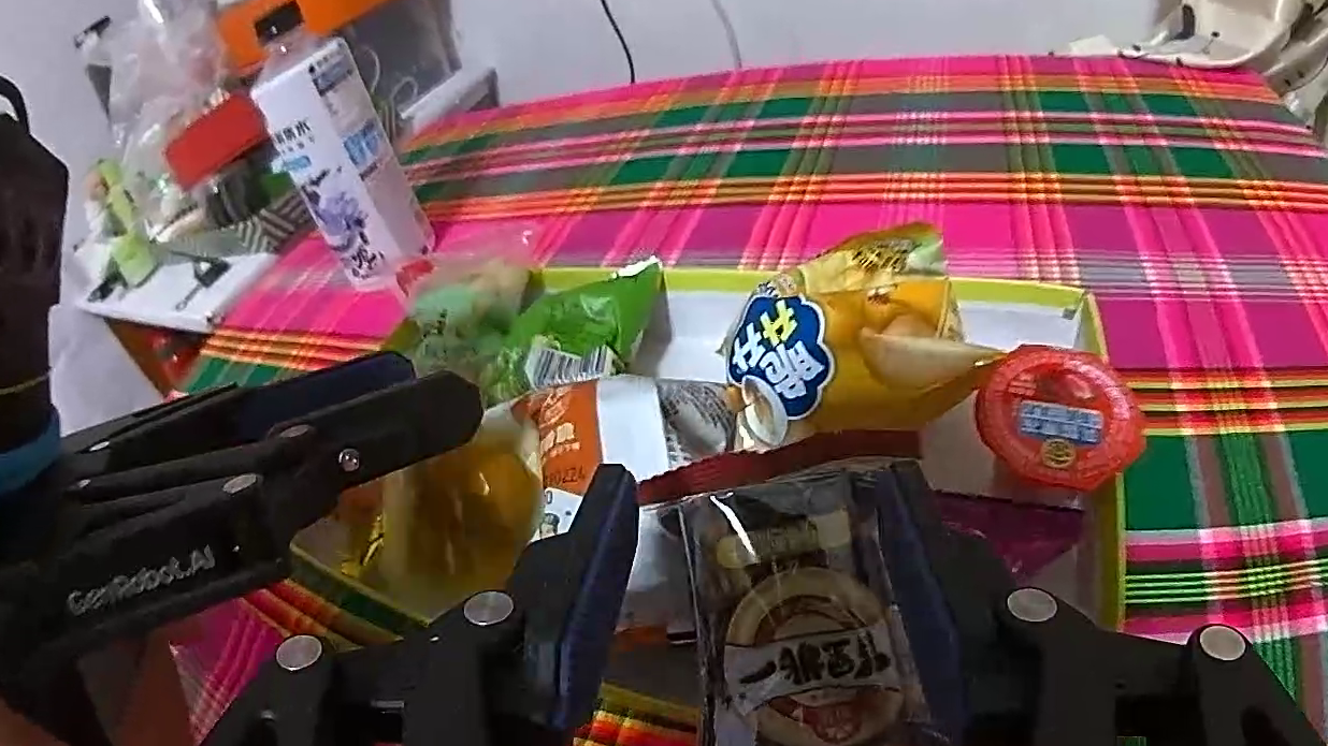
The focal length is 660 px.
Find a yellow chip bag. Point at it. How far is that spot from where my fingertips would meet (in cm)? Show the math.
Where the fingertips would meet: at (758, 489), depth ≈ 12.9 cm
Yellow chip bag: at (852, 340), depth ≈ 16.3 cm
Ahead = object depth - fingertip depth = 16.3 - 12.9 = 3.4 cm
Right of the fingertips ≈ 2.4 cm
Down from the fingertips ≈ -2.8 cm
Total distance = sqrt(ahead^2 + right^2 + down^2) = sqrt(3.4^2 + 2.4^2 + (-2.8)^2) = 5.0 cm
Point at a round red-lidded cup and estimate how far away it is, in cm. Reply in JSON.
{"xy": [1055, 413], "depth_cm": 15.8}
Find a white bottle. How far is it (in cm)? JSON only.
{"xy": [309, 93], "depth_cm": 28.5}
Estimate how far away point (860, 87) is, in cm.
44.6
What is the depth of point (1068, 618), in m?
0.071
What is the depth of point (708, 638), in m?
0.111
